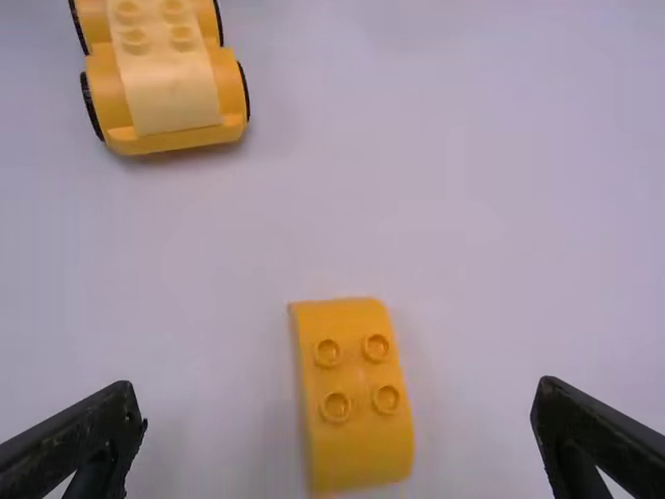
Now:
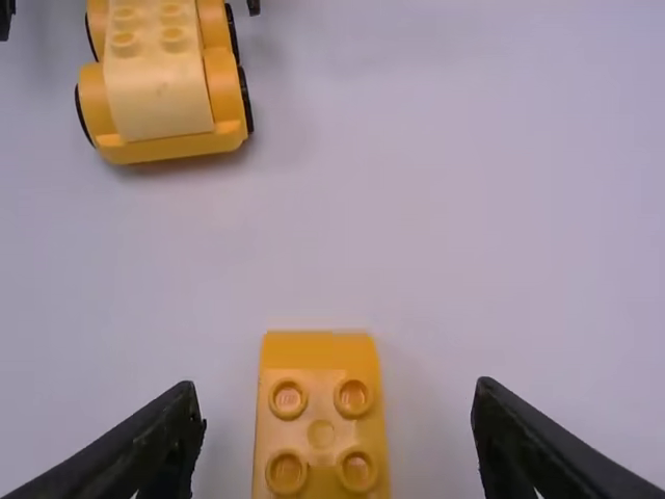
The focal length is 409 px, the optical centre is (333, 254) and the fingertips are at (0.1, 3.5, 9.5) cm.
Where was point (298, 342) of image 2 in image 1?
[326, 309]
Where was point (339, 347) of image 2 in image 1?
[359, 311]
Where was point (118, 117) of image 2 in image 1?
[136, 114]
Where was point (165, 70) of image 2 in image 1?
[177, 68]
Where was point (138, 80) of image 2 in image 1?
[154, 78]
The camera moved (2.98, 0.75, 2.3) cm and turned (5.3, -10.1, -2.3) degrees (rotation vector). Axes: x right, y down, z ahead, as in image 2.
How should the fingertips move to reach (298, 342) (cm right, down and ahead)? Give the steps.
Match in image 1: (326, 309)
Lens distortion: small
Corrected for the turn = (326, 309) rotated by (-5.3, 10.1, 2.3) degrees = (396, 350)
Parallax in x = 396 − 298 = 98 px
Pixels from centre = 396 − 333 = 63 px
Depth = (focal length × move right − pixels from centre × move ahead) ÷ parallax = (409 × 2.98 − 63 × 2.3) ÷ 98 = (1218.82 − 144.9) ÷ 98 = 1073.92 ÷ 98 = 11.0 cm
Right of the camera = (x − centre x) × depth ÷ focal length = (298 − 333) × 11.0 ÷ 409 = -0.9 cm
Down from the camera = (y − centre y) × depth ÷ focal length = (342 − 254) × 11.0 ÷ 409 = 2.4 cm
Offset = (right, down, depth) − fingertips = (-0.9, 2.4, 11.0) − (0.1, 3.5, 9.5) = (-1.0, -1.1, 1.5) cm
Between the fingers? no
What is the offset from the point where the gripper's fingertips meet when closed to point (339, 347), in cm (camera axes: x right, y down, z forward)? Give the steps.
Match in image 1: (359, 311)
Lens distortion: small
Corrected for the turn = (359, 311) rotated by (-5.3, 10.1, 2.3) degrees = (431, 355)
Parallax in x = 431 − 339 = 92 px
Pixels from centre = 431 − 333 = 98 px
Depth = (focal length × move right − pixels from centre × move ahead) ÷ parallax = (409 × 2.98 − 98 × 2.3) ÷ 92 = (1218.82 − 225.4) ÷ 92 = 993.42 ÷ 92 = 10.8 cm
Right of the camera = (x − centre x) × depth ÷ focal length = (339 − 333) × 10.8 ÷ 409 = 0.2 cm
Down from the camera = (y − centre y) × depth ÷ focal length = (347 − 254) × 10.8 ÷ 409 = 2.5 cm
Offset = (right, down, depth) − fingertips = (0.2, 2.5, 10.8) − (0.1, 3.5, 9.5) = (0.1, -1.0, 1.3) cm
Between the fingers? no
